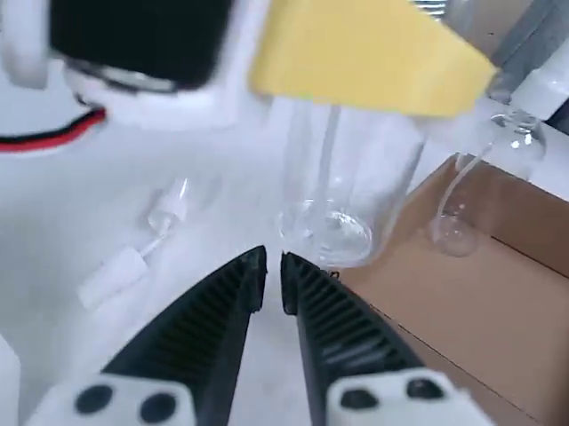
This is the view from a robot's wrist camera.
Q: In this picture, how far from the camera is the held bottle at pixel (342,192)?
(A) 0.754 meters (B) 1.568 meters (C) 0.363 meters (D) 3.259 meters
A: C
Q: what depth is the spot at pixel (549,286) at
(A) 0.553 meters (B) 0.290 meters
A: B
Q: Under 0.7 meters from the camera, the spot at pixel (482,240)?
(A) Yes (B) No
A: A
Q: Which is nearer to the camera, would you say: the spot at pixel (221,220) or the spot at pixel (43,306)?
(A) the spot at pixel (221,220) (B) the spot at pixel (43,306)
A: B
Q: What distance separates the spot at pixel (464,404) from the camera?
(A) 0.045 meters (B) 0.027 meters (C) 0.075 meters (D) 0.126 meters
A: C
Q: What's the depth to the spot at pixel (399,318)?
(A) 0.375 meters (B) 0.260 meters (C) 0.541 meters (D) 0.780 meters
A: B
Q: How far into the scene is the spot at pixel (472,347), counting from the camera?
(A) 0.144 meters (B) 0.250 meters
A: B
